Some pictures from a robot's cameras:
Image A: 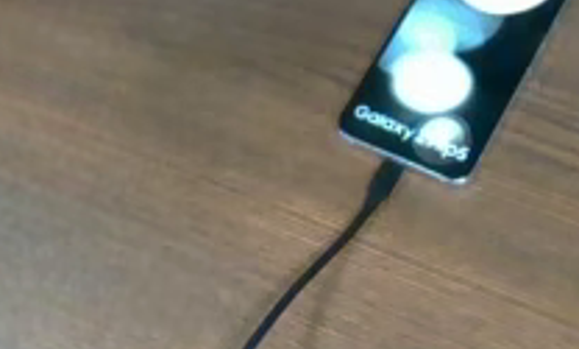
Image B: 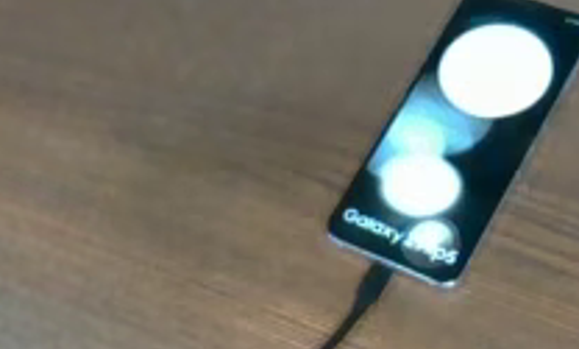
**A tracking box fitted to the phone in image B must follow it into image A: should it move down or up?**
up

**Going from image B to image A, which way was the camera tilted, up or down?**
down

